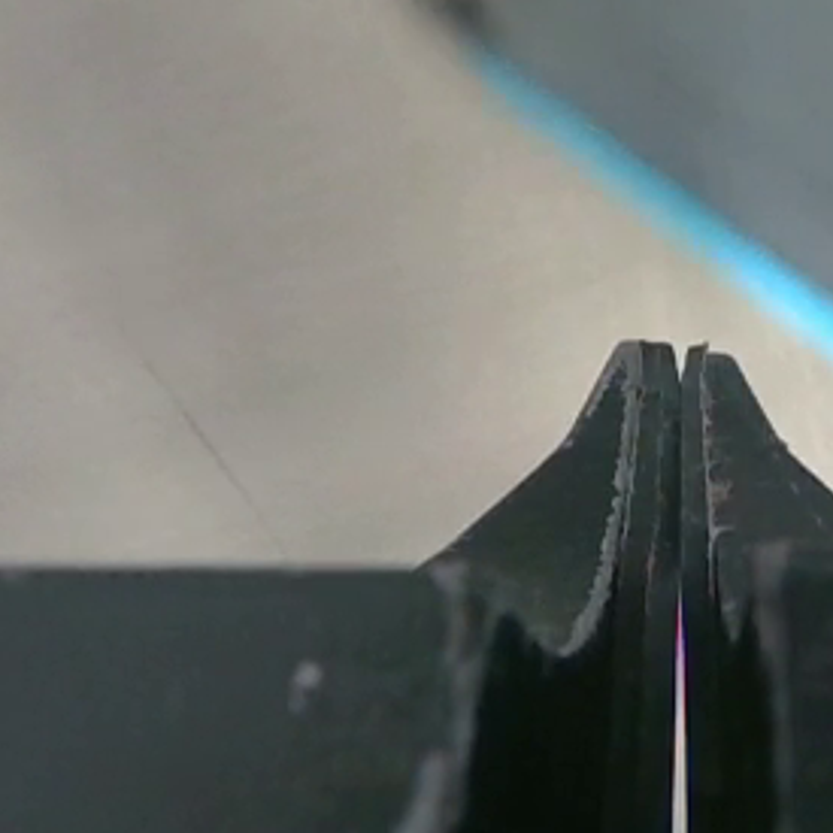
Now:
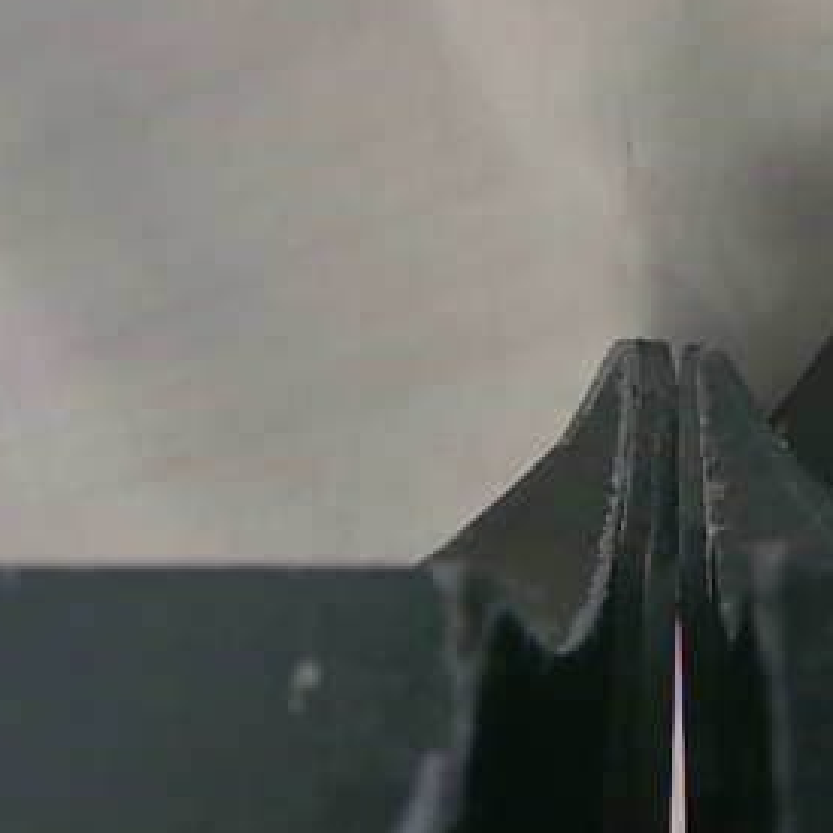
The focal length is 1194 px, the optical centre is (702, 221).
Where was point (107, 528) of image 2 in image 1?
[67, 356]
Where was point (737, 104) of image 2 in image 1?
[547, 28]
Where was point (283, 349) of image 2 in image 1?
[216, 208]
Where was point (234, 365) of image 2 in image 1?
[179, 220]
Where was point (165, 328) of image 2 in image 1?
[128, 192]
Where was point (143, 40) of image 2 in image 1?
out of view
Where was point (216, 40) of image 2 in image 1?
out of view
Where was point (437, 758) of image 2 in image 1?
on the gripper
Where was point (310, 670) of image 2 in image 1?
on the gripper
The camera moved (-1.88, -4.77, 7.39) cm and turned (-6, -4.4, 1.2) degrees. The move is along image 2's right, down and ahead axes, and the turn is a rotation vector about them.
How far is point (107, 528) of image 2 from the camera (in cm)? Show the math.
Same point in image 1: (67, 356)
Lens distortion: small
Without the rotation = (67, 356) rotated by (6, 4.4, -1.2) degrees = (186, 239)
Disparity in y = 239 - 528 = -289 px
Pixels from centre = 239 - 221 = 18 px
Depth = (focal length * move down - pixels from centre * move ahead) / disparity = (1194 * (-4.77) - 18 * 7.39) / (-289) = (-5695.38 - 133.02) / (-289) = -5828.4 / (-289) = 20.2 cm
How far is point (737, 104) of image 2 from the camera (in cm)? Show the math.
Same point in image 1: (547, 28)
Lens distortion: small
Without the rotation = (547, 28) rotated by (6, 4.4, -1.2) degrees = (632, -99)
Disparity in y = -99 - 104 = -203 px
Pixels from centre = -99 - 221 = -320 px
Depth = (focal length * move down - pixels from centre * move ahead) / disparity = (1194 * (-4.77) - (-320) * 7.39) / (-203) = (-5695.38 - (-2364.8)) / (-203) = -3330.58 / (-203) = 16.4 cm
